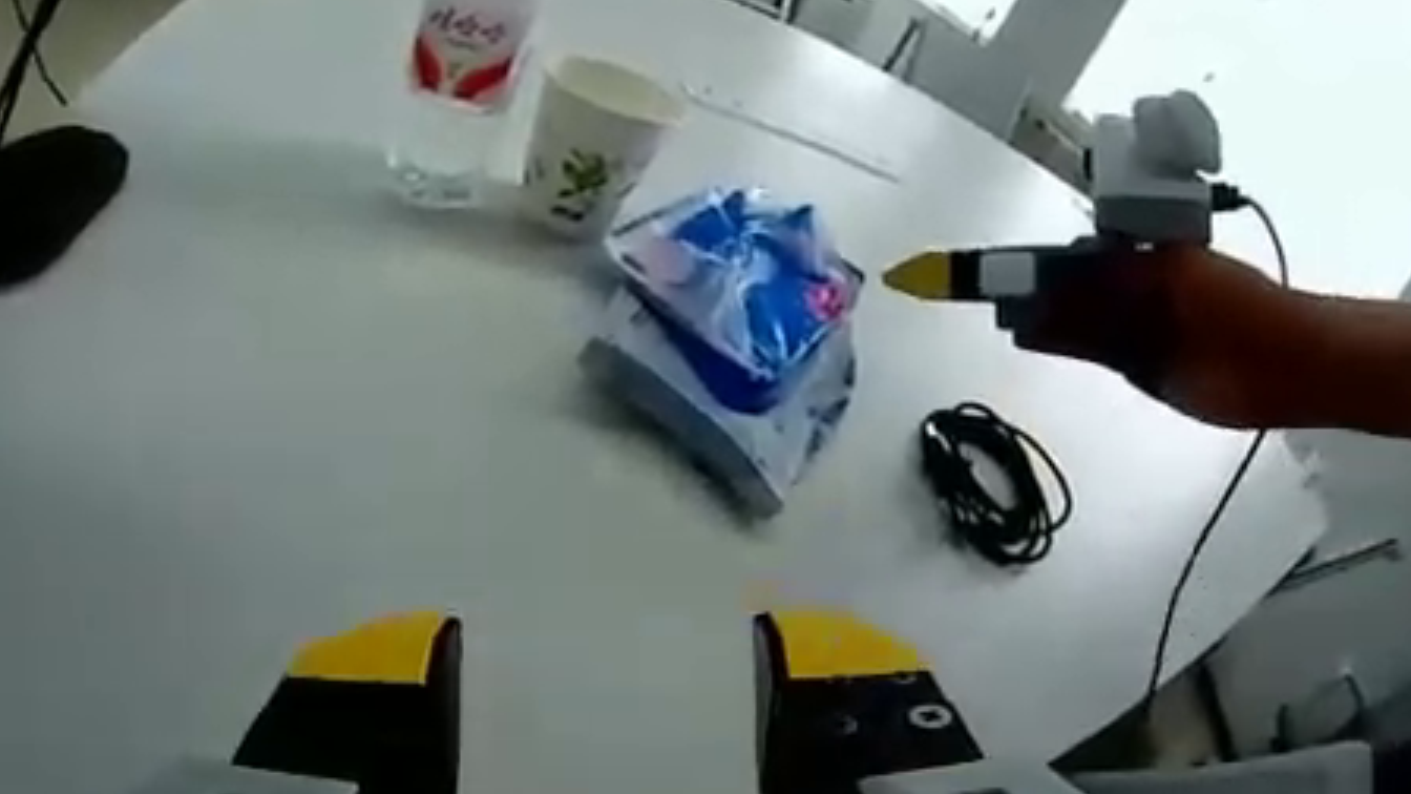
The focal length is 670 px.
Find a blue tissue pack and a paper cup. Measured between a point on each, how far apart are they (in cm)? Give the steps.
Blue tissue pack: at (729, 329), depth ≈ 29.2 cm
Paper cup: at (596, 140), depth ≈ 30.1 cm
Gap in the image plane ≈ 10.5 cm
Depth gap = 30.1 − 29.2 = 0.9 cm
Straight-line distance = √(gap in the image plane² + depth gap²) = √(10.5² + 0.9²) = 10.5 cm
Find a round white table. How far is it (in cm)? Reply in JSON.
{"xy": [184, 430], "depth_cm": 18.8}
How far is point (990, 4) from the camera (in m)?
2.895
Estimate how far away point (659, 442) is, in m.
0.270
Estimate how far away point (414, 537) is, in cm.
19.9
